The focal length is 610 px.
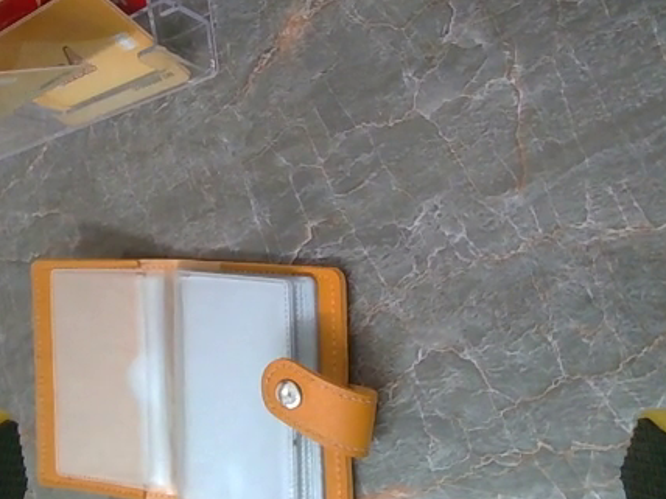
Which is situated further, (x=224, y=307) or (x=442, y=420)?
(x=224, y=307)

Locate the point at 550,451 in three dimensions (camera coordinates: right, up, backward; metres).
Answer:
(0.063, -0.059, -0.183)

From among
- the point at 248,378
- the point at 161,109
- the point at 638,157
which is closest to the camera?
the point at 638,157

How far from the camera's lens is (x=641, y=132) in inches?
6.35

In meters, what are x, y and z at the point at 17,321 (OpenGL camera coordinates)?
(-0.174, -0.039, -0.334)

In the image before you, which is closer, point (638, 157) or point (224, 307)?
point (638, 157)

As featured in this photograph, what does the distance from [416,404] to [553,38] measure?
0.401 feet

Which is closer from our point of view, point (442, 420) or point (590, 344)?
point (590, 344)

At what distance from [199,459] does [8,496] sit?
0.165 m

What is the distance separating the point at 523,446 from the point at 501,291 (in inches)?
1.85

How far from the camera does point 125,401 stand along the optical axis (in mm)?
266

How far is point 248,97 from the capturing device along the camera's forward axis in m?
0.232

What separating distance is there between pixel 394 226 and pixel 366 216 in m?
0.011

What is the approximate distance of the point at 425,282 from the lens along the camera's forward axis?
19.9 cm

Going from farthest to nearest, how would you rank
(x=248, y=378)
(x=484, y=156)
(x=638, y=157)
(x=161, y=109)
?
(x=161, y=109)
(x=248, y=378)
(x=484, y=156)
(x=638, y=157)

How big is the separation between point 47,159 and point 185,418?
156 millimetres

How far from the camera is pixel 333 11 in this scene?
209mm

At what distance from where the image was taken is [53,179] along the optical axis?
30.6 cm

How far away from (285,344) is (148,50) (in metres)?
0.121

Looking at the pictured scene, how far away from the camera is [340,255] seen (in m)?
0.216

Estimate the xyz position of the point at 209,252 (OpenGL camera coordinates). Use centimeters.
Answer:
(-5.1, -0.1, -25.1)

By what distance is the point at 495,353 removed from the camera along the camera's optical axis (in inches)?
7.44

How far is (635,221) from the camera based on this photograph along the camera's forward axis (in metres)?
0.164
